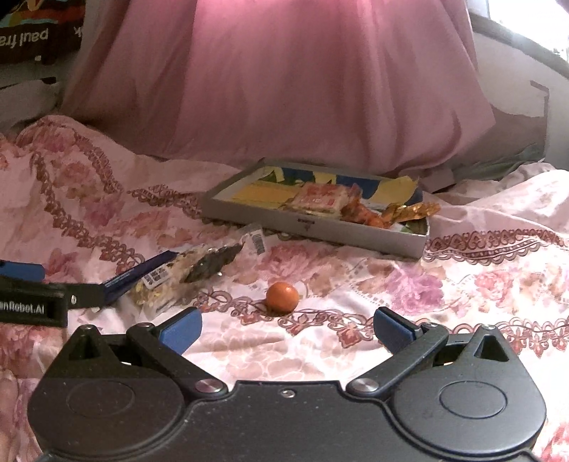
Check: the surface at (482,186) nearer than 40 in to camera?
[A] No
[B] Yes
B
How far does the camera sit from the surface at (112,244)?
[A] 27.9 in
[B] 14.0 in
B
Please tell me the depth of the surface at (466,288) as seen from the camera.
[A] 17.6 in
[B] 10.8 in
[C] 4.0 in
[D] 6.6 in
B
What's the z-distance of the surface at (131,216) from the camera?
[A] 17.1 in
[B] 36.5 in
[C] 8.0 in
A
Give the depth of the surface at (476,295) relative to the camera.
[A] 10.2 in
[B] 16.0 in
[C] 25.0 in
A
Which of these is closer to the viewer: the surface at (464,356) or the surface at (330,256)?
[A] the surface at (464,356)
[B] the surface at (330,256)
A
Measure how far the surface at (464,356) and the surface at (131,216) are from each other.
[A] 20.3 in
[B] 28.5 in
A
